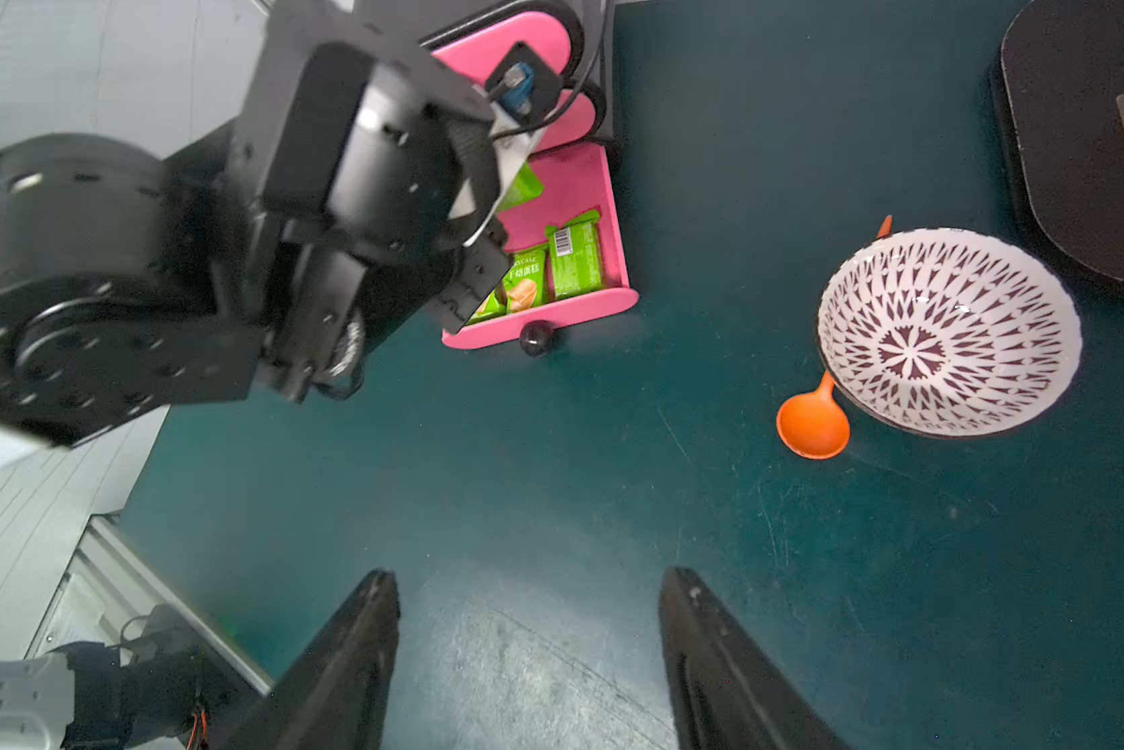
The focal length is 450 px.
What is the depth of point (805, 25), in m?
0.410
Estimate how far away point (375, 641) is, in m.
0.087
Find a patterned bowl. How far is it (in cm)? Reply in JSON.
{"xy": [836, 371], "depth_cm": 28.3}
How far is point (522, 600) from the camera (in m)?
0.351
